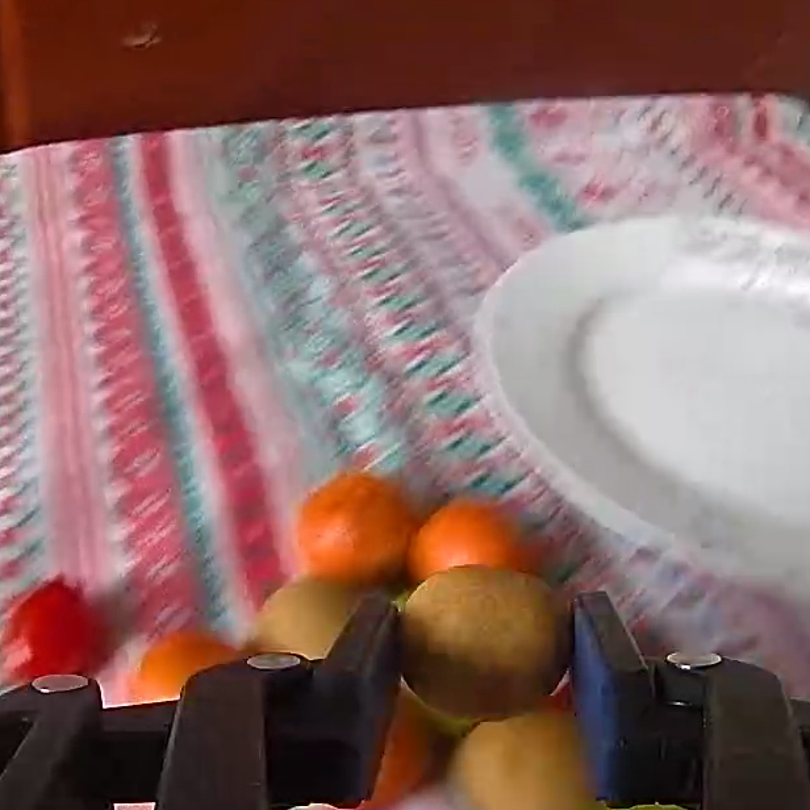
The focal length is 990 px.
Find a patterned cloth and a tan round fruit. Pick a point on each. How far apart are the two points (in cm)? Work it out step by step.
Patterned cloth: at (99, 362), depth ≈ 31.1 cm
Tan round fruit: at (487, 635), depth ≈ 14.2 cm
Difference across the image ≈ 13.9 cm
Depth difference = 31.1 - 14.2 = 16.9 cm
Distance = √(difference across the image² + depth difference²) = √(13.9² + 16.9²) = 21.9 cm
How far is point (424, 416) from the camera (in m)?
0.300
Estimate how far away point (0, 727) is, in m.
0.084
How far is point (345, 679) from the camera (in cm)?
11.4
